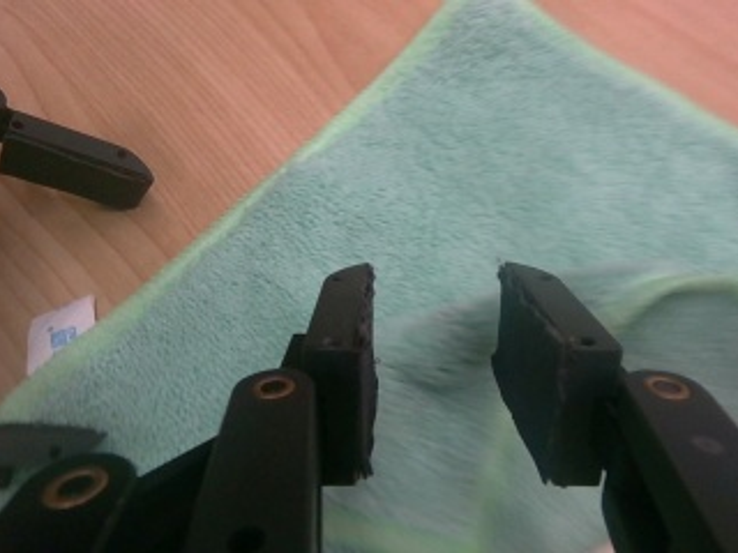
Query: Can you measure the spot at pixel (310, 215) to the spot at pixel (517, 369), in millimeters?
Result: About 102 millimeters.
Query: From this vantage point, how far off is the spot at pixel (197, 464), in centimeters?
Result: About 6.8 centimeters.
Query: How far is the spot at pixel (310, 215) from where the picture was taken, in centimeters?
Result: About 17.3 centimeters.
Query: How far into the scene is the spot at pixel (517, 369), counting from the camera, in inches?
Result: About 3.6 inches.
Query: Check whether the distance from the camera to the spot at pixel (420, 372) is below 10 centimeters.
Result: No.
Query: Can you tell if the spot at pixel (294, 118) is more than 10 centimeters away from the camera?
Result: Yes.
